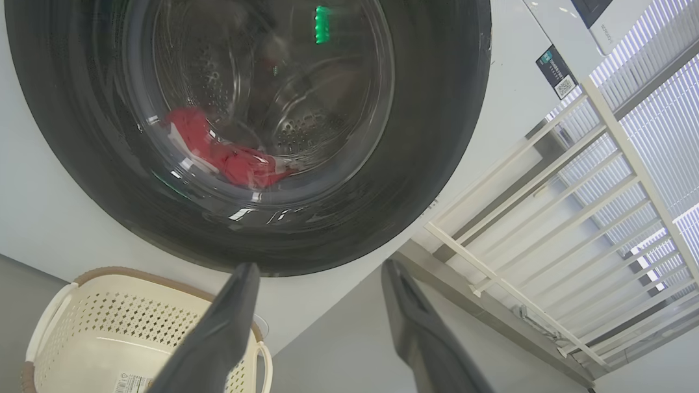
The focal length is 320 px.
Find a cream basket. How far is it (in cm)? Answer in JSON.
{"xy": [119, 318], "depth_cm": 48.7}
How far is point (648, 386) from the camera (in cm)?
193.2
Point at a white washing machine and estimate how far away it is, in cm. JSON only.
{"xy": [188, 133], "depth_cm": 41.6}
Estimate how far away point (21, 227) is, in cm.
42.7
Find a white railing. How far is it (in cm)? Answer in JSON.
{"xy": [601, 288], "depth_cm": 176.2}
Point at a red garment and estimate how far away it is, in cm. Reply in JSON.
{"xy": [249, 167], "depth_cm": 45.1}
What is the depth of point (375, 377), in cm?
82.4
